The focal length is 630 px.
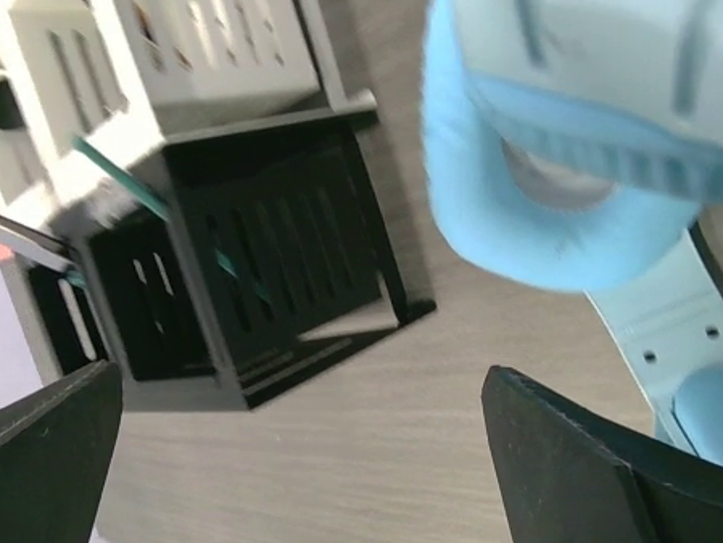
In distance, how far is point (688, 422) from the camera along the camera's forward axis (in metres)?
0.22

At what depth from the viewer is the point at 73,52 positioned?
299 mm

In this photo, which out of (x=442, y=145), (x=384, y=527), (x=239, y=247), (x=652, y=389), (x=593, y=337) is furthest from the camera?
(x=384, y=527)

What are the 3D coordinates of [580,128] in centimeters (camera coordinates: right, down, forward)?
(3.7, -2.4, 11.2)

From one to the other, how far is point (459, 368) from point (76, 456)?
0.24 metres

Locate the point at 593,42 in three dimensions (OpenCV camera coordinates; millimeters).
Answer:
(35, -34, 99)

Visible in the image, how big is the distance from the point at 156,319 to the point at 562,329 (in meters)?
0.19

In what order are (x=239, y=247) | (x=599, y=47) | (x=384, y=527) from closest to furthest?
(x=599, y=47)
(x=239, y=247)
(x=384, y=527)

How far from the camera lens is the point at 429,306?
1.091 ft

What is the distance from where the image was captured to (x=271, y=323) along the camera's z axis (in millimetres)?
264

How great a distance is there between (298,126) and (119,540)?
0.67 m

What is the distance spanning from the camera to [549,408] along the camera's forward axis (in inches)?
4.51

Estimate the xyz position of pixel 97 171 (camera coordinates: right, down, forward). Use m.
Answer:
(-0.113, -0.043, 0.264)

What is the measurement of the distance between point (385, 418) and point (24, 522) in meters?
0.30

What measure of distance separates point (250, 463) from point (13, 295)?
0.46 metres

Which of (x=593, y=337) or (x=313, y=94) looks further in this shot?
(x=313, y=94)

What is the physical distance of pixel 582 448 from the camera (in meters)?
0.10

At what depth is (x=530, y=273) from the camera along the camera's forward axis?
0.22 meters

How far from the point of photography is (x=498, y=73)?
11.8cm

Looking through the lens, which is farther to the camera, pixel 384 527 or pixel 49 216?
pixel 384 527

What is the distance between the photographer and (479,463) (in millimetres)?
343

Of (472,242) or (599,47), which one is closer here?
(599,47)

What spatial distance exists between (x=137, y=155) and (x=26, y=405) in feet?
0.50
